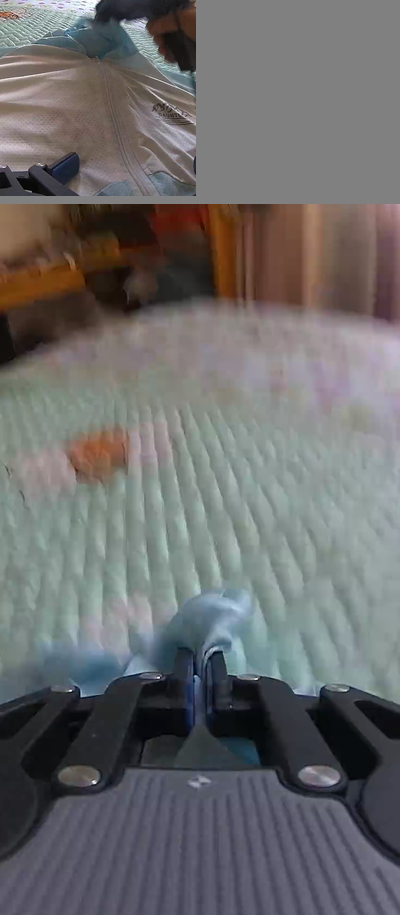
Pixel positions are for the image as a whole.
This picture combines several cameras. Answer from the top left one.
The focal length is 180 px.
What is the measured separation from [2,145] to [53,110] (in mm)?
67

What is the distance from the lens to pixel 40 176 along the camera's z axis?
85 millimetres

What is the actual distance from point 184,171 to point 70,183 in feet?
0.379

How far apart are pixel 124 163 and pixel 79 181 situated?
0.152ft

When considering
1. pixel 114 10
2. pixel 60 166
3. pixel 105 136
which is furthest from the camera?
pixel 114 10

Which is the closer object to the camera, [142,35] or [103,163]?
[103,163]

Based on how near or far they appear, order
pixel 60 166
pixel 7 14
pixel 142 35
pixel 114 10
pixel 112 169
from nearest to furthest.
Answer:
1. pixel 60 166
2. pixel 112 169
3. pixel 114 10
4. pixel 7 14
5. pixel 142 35

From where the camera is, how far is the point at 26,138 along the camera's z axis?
0.146m

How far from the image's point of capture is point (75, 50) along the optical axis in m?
0.282

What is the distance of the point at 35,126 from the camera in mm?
159

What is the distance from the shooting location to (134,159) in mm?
156

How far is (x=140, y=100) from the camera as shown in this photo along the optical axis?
239 millimetres

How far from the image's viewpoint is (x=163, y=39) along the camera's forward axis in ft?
0.676

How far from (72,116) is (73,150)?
0.137 feet

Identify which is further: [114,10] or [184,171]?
[114,10]

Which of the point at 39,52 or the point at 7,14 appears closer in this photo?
the point at 39,52

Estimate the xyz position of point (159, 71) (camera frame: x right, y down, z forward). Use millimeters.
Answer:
(118, -53, 324)

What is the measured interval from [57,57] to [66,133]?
5.62 inches

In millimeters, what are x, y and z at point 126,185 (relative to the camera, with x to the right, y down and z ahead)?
(21, 71, 131)

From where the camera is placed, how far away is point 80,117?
0.603 ft

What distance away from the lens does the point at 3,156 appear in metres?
0.123

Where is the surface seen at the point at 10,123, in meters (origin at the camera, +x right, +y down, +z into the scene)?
(-0.085, 0.022, 0.153)

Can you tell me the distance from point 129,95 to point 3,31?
298 millimetres
